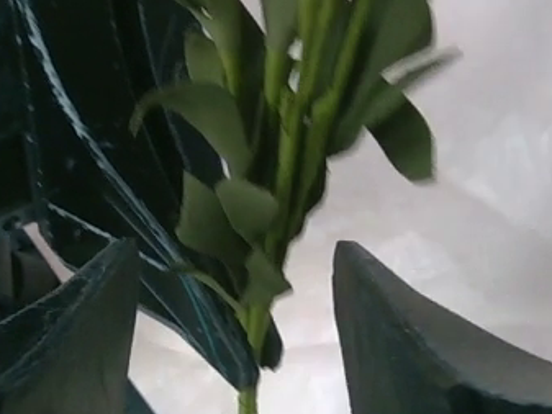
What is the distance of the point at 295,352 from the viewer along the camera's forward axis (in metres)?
0.47

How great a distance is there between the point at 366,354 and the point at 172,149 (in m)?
0.09

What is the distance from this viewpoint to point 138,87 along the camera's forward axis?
0.550 ft

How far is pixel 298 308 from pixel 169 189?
31.3cm

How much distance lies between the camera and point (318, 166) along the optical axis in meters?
0.13

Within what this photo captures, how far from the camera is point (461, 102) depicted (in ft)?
1.50

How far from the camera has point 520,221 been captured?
420 mm

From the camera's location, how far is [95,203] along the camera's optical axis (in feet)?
0.61

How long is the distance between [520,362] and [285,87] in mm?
67

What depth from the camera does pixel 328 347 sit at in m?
0.46

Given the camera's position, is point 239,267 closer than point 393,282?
No

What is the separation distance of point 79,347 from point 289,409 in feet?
1.26

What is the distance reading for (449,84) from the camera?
46.4 cm

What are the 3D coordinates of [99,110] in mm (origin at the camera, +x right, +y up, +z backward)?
(-45, 25, -161)

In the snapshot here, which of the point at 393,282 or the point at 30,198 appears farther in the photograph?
the point at 30,198

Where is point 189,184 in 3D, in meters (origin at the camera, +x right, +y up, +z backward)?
(-0.023, 0.006, -0.166)

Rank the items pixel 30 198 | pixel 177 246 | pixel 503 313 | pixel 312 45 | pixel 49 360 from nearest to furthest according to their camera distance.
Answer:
pixel 49 360 → pixel 312 45 → pixel 177 246 → pixel 30 198 → pixel 503 313

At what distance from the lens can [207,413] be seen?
477 mm

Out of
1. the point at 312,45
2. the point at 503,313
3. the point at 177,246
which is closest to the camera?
the point at 312,45

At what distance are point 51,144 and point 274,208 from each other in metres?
0.08

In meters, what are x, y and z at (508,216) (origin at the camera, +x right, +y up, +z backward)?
(0.150, -0.006, -0.424)

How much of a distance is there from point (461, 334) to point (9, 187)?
15.3 centimetres

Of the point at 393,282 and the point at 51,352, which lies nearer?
the point at 51,352
